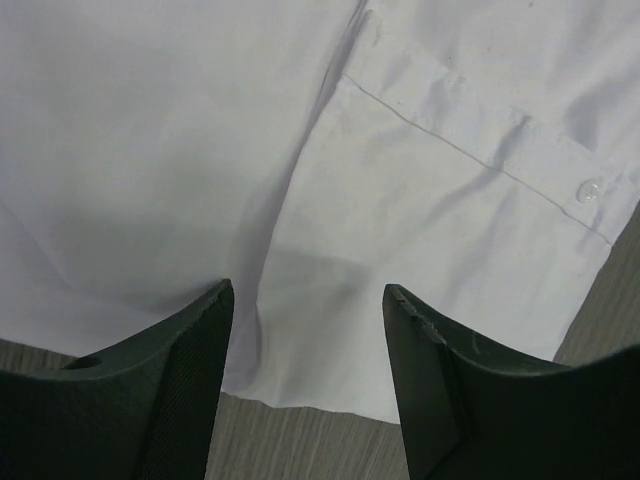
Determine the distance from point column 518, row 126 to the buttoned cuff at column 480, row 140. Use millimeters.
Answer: 21 mm
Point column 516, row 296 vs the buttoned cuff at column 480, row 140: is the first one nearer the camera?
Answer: No
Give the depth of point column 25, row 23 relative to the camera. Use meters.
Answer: 0.127 m
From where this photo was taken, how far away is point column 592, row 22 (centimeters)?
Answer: 17.3 cm
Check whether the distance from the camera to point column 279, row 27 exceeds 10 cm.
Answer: Yes
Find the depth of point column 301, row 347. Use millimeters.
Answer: 175 mm
